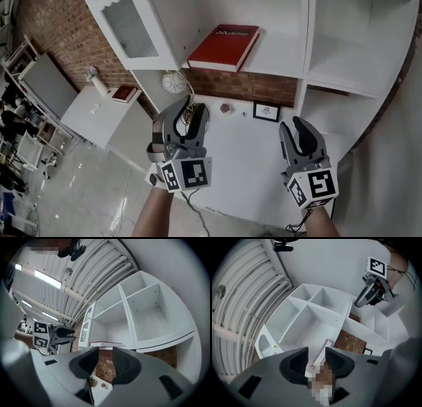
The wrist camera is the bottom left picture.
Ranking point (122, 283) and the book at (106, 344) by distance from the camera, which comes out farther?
point (122, 283)

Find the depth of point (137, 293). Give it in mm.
about 271 mm

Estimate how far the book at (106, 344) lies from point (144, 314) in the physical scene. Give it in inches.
about 17.2 in

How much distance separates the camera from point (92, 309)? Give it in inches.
about 25.5 in

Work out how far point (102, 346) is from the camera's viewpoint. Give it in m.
about 0.304 m

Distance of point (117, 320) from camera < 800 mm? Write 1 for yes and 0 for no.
1

